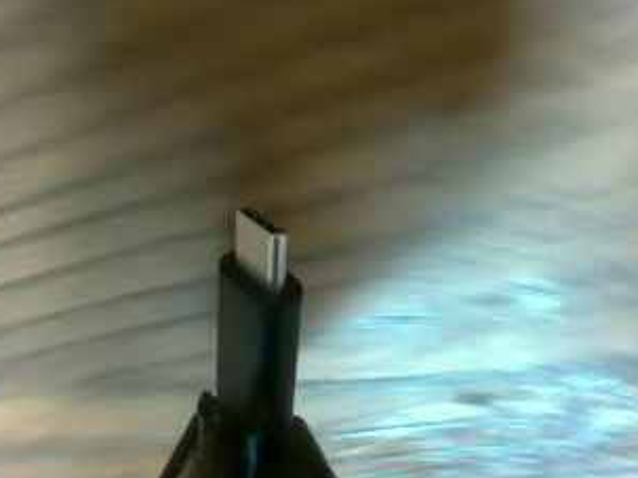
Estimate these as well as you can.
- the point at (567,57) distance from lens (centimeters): 8.2
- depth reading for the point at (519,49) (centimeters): 8.2
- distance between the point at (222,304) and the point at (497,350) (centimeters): 4.1
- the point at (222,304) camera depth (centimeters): 9.0
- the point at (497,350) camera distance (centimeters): 10.3
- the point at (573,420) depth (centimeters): 10.9
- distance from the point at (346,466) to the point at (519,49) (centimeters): 7.2
